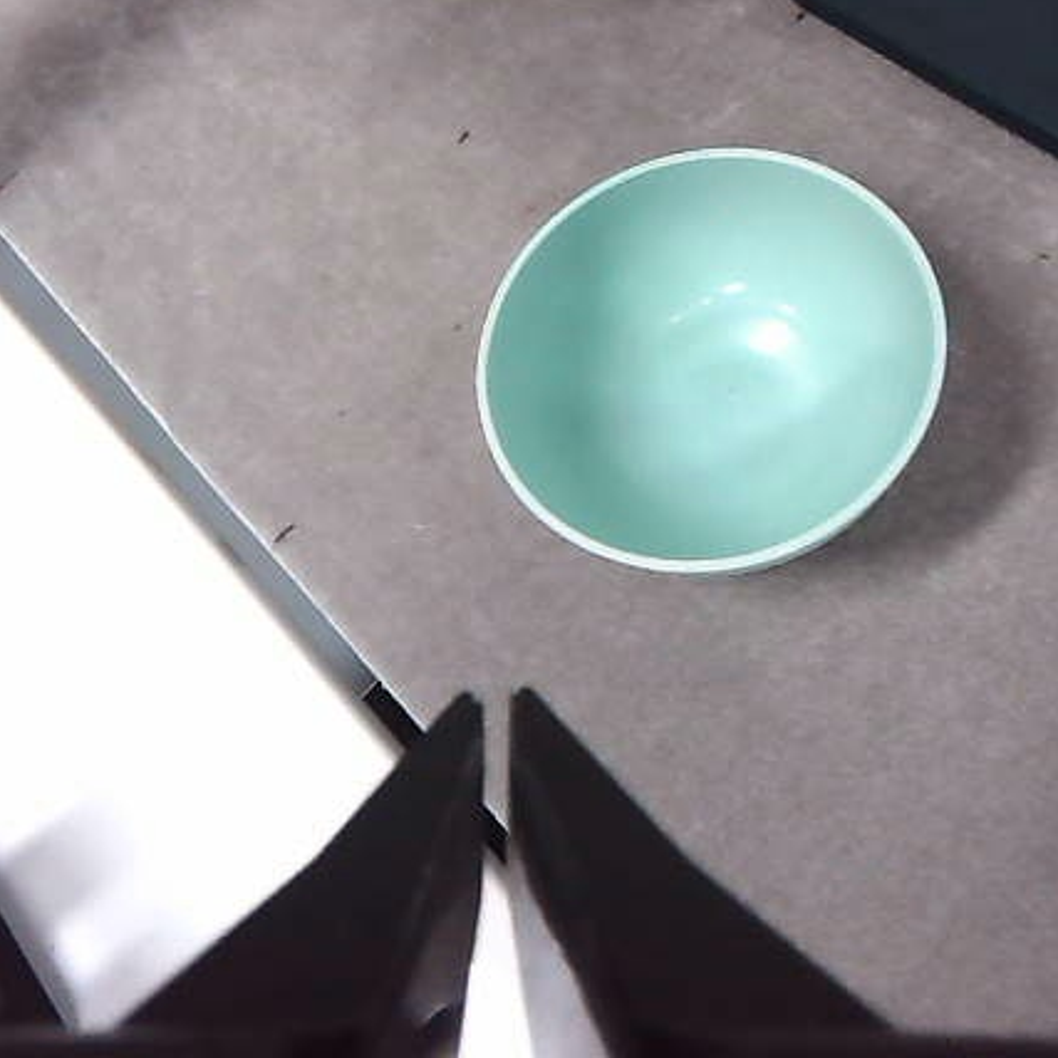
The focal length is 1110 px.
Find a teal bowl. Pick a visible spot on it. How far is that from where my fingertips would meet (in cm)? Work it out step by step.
Where the fingertips would meet: pixel (499, 728), depth ≈ 12.3 cm
Teal bowl: pixel (709, 365), depth ≈ 34.3 cm
Ahead = object depth − fingertip depth = 34.3 − 12.3 = 22.0 cm
Right of the fingertips ≈ 6.6 cm
Down from the fingertips ≈ -5.9 cm
Straight-line distance = √(ahead² + right² + down²) = √(22.0² + 6.6² + (-5.9)²) = 23.7 cm
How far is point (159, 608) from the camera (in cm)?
38.2
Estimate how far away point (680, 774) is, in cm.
30.8
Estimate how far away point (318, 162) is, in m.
0.43
